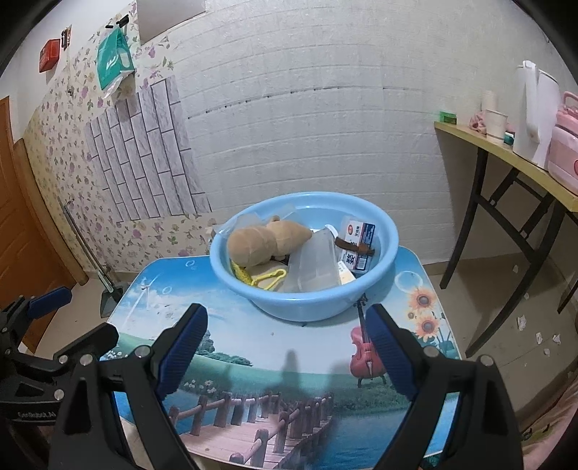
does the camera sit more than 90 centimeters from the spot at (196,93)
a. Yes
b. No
b
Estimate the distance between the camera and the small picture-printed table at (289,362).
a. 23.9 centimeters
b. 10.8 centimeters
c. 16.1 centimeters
a
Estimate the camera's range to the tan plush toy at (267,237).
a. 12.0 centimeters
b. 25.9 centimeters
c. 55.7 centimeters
b
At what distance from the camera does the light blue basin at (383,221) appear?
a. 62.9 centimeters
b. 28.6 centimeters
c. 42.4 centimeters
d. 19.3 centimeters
b
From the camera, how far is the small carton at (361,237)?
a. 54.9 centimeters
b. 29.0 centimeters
b
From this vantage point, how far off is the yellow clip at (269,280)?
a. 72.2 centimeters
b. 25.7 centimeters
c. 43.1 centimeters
b
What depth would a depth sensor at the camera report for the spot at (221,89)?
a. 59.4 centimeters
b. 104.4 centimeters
a
